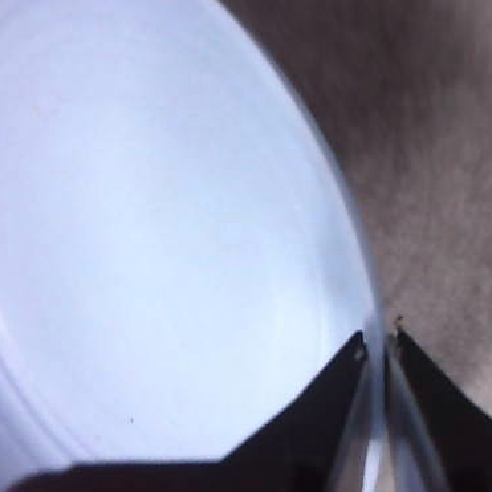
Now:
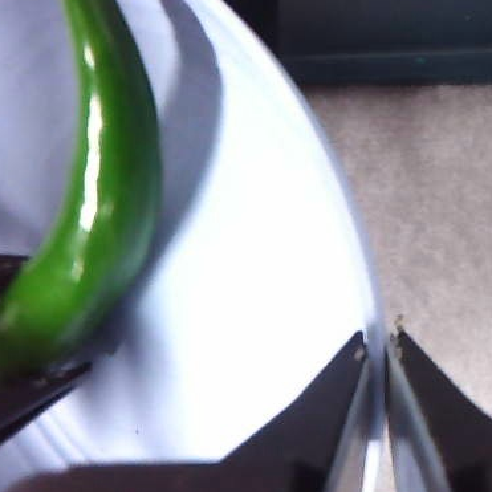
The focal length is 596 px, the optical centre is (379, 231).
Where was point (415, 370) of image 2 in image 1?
on the gripper
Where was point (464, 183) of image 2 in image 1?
[324, 56]
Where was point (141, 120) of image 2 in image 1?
out of view
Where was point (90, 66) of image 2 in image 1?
out of view
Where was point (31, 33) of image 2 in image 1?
out of view
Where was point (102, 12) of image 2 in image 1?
out of view
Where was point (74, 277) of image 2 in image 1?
out of view
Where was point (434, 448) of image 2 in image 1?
on the gripper
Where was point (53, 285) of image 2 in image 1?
out of view
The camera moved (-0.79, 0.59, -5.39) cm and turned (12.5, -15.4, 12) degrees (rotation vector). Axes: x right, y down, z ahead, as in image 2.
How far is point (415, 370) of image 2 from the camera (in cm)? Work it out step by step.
Same point in image 1: it moves with the camera, so can't triangulate
Estimated depth ≈ 10.8 cm
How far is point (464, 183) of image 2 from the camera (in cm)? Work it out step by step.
Same point in image 1: (324, 56)
Lens distortion: small
With the camera's turn undone = (324, 56) rotated by (-12.5, 15.4, -12) degrees = (463, 188)
Disparity in y = 188 − 183 = 5 px, too small to triangulate
Estimated depth ≈ 23.3 cm
